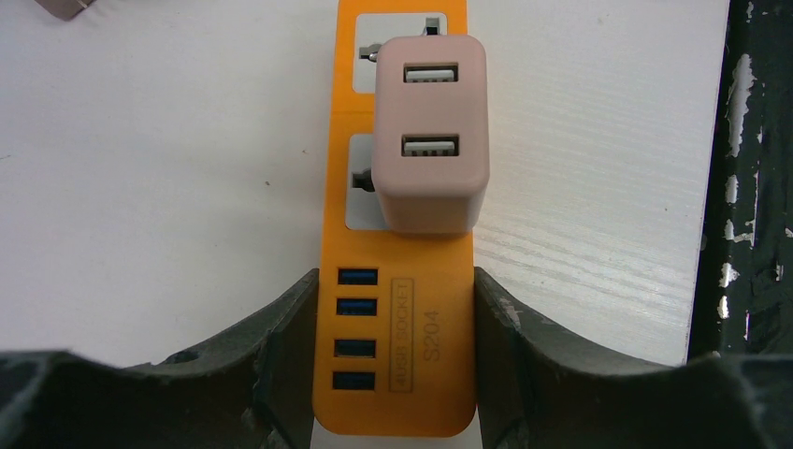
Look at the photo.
### In OpenGL-style texture coordinates with v = 0 at the bottom of the image, which has the greater v, the plug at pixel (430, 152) or the orange socket strip?
the plug

### Trimming the picture strip by strip from its top, does the orange socket strip survive longer than the plug?
yes

